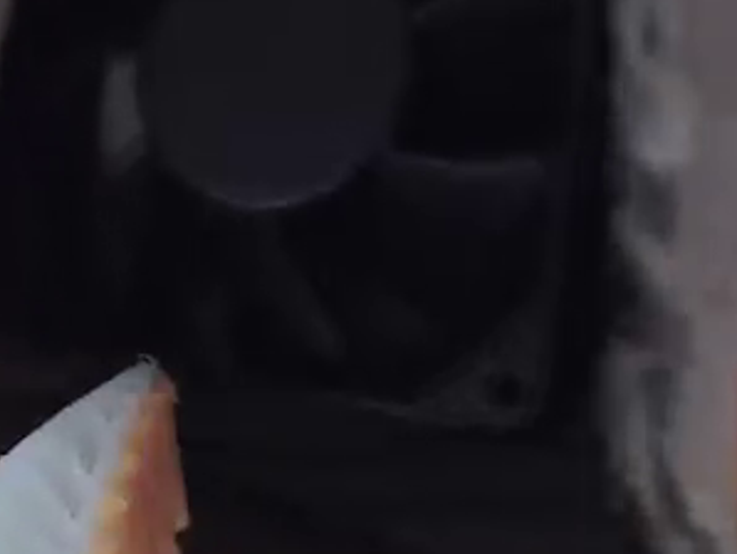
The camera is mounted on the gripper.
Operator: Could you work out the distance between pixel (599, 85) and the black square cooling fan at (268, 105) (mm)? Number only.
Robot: 49
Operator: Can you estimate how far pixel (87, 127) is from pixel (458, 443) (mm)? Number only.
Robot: 81
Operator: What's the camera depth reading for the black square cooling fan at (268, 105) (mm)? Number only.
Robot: 199
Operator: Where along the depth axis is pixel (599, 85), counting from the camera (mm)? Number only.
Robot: 201
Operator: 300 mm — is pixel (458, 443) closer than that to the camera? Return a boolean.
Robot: true
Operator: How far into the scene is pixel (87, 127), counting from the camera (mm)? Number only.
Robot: 222
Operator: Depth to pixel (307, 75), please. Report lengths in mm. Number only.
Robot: 198
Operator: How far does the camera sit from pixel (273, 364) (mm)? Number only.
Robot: 207
